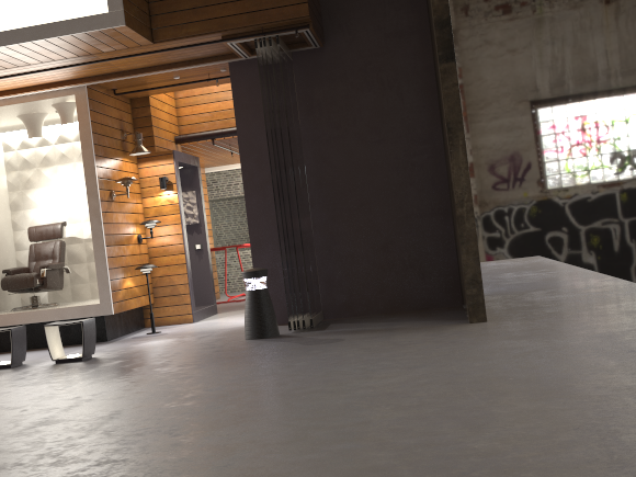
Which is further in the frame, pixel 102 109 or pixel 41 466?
pixel 102 109

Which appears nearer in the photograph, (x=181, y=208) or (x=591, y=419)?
(x=591, y=419)

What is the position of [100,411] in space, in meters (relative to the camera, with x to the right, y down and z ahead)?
(-1.35, 1.08, 5.94)

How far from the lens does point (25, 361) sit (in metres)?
9.94

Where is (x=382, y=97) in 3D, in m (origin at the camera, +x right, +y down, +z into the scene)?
(0.70, -1.56, 10.87)

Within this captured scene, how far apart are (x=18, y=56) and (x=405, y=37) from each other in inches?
164

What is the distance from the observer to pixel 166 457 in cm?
437

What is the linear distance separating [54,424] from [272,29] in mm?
5348

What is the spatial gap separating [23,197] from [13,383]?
17.9 ft

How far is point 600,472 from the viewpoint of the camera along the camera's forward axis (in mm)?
3422

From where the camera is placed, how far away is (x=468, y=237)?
8.80 m

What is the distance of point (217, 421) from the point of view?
517 cm

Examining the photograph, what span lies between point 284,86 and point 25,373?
12.5ft

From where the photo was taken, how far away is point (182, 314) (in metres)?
12.8

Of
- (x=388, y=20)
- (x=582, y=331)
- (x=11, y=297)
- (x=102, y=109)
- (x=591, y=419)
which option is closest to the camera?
(x=591, y=419)

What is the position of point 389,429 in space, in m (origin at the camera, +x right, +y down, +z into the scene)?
(0.33, 0.88, 4.50)

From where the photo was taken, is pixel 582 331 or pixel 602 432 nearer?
pixel 602 432

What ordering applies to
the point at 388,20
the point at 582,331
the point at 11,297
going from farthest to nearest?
1. the point at 11,297
2. the point at 388,20
3. the point at 582,331

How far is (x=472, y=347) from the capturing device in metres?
7.15

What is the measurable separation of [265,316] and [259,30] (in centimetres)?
287

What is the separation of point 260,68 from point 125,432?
5.52 meters

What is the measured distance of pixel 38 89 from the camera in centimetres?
1100

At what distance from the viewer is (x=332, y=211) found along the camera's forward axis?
10.9 meters
